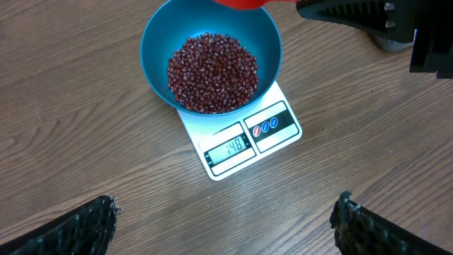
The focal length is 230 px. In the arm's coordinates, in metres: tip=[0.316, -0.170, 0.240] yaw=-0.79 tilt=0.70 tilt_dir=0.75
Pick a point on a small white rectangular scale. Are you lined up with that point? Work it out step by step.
Small white rectangular scale: pixel (236, 137)
Where the gripper would land if it went straight down: (221, 192)
Gap right in the picture ≈ 0.021 m
Gap up in the picture ≈ 0.078 m
Picture right, in the arm's axes = (cos(yaw), sin(yaw)) = (cos(-0.79), sin(-0.79)) = (0.704, -0.710)
Picture up, in the arm's axes = (-sin(yaw), cos(yaw)) = (0.710, 0.704)
Move = gap right × picture right + gap up × picture up = 0.021 × (0.704, -0.710) + 0.078 × (0.710, 0.704) = (0.070, 0.040) m
Target = tip + move = (0.316, -0.170) + (0.070, 0.040) = (0.386, -0.130) m
Distance to move = √(0.070² + 0.040²) = 0.081 m
Lined up (within 0.02 m)? 0.081 ≥ 0.02, so no
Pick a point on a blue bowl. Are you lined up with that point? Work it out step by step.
Blue bowl: pixel (186, 18)
Where the gripper would land if it went straight down: (221, 192)
Gap right in the picture ≈ -0.053 m
Gap up in the picture ≈ 0.232 m
Picture right, in the arm's axes = (cos(yaw), sin(yaw)) = (cos(-0.79), sin(-0.79)) = (0.704, -0.710)
Picture up, in the arm's axes = (-sin(yaw), cos(yaw)) = (0.710, 0.704)
Move = gap right × picture right + gap up × picture up = -0.053 × (0.704, -0.710) + 0.232 × (0.710, 0.704) = (0.127, 0.201) m
Target = tip + move = (0.316, -0.170) + (0.127, 0.201) = (0.443, 0.031) m
Distance to move = √(0.127² + 0.201²) = 0.238 m
Lined up (within 0.02 m)? 0.238 ≥ 0.02, so no
